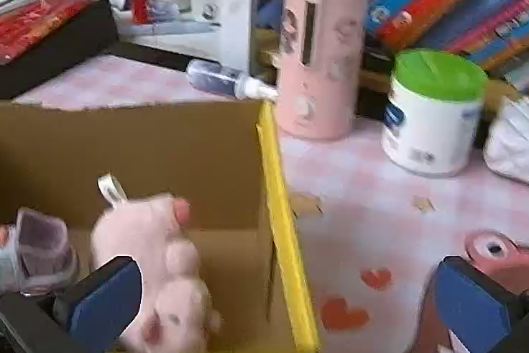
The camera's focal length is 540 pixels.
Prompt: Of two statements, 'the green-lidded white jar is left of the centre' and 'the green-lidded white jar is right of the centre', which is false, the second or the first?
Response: The first

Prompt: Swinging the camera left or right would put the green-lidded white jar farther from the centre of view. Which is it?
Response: Left

